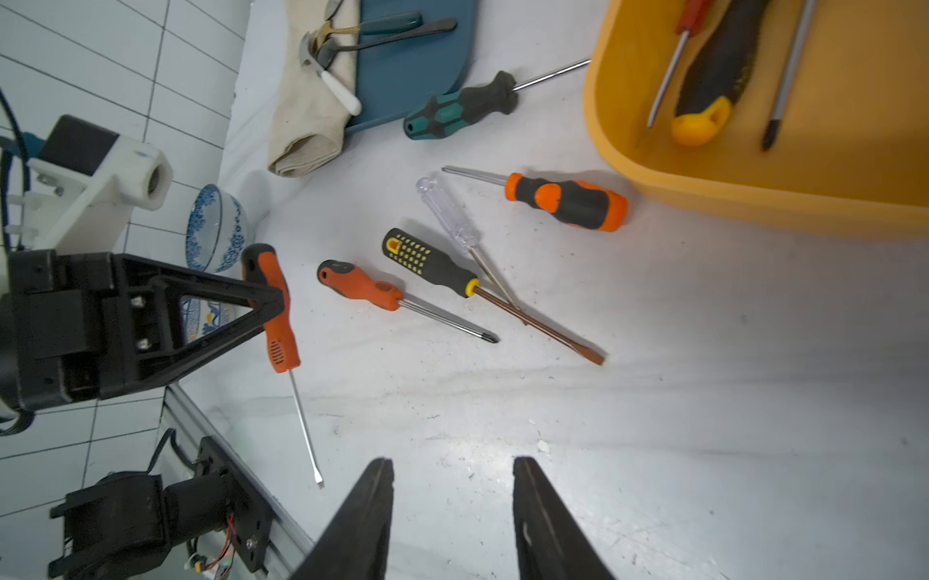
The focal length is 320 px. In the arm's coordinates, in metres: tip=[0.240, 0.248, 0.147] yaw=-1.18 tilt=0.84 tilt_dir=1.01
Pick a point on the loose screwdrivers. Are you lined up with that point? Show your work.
Loose screwdrivers: at (437, 267)
Going straight down, the gripper lands at: (569, 411)
Error right in the image ≈ -0.086 m
Error up in the image ≈ 0.095 m
Image right, in the arm's axes = (cos(yaw), sin(yaw)) = (cos(-1.18), sin(-1.18)) = (0.381, -0.925)
Image up, in the arm's axes = (-sin(yaw), cos(yaw)) = (0.925, 0.381)
Move = error right · image right + error up · image up = -0.086 · (0.381, -0.925) + 0.095 · (0.925, 0.381) = (0.055, 0.116) m
Target = tip + move = (0.240, 0.248) + (0.055, 0.116) = (0.295, 0.364) m
Distance to move = √(0.055² + 0.116²) = 0.128 m
Lined up (within 0.02 m)? 0.128 ≥ 0.02, so no
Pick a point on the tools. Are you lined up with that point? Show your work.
Tools: at (714, 74)
Going straight down, the gripper lands at: (569, 411)
Error right in the image ≈ 0.088 m
Error up in the image ≈ 0.158 m
Image right, in the arm's axes = (cos(yaw), sin(yaw)) = (cos(-1.18), sin(-1.18)) = (0.381, -0.925)
Image up, in the arm's axes = (-sin(yaw), cos(yaw)) = (0.925, 0.381)
Move = error right · image right + error up · image up = 0.088 · (0.381, -0.925) + 0.158 · (0.925, 0.381) = (0.180, -0.021) m
Target = tip + move = (0.240, 0.248) + (0.180, -0.021) = (0.420, 0.227) m
Distance to move = √(0.180² + (-0.021)²) = 0.181 m
Lined up (within 0.02 m)? 0.181 ≥ 0.02, so no
